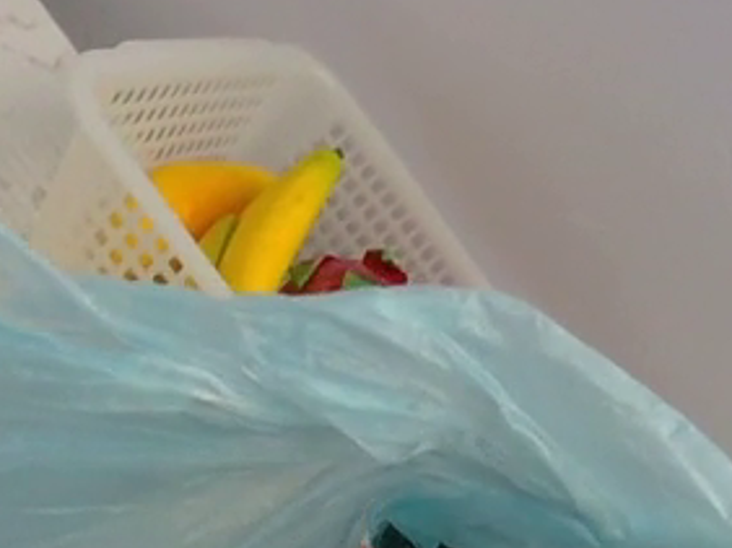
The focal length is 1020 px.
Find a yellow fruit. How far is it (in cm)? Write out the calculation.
Location: (281, 214)
Edge pixels: (251, 201), (308, 233)
Size in pixels = √((308 − 251)² + (233 − 201)²) = 65 px
Real size ≈ 3.1 cm
Depth = focal length × real size / size in pixels = 1020 × 3.1 / 65 = 48.6 cm
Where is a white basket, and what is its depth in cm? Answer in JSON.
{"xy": [253, 102], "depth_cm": 59.0}
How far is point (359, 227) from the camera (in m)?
0.640
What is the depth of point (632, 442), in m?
0.122
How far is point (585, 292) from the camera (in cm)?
63.6
